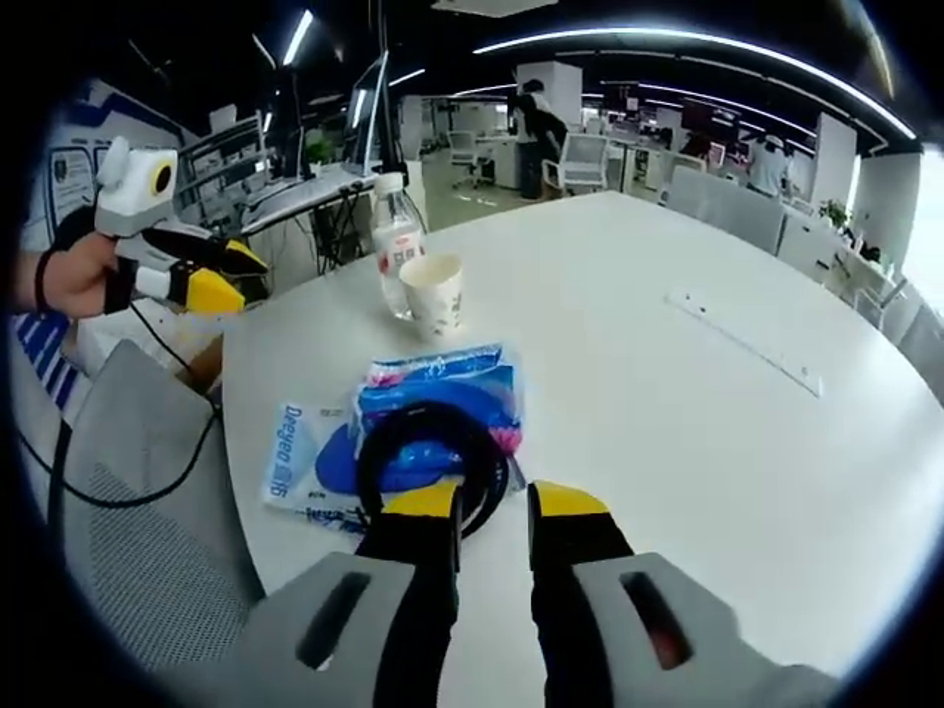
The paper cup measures fifty-five millimetres across.
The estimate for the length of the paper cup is ninety-four millimetres.
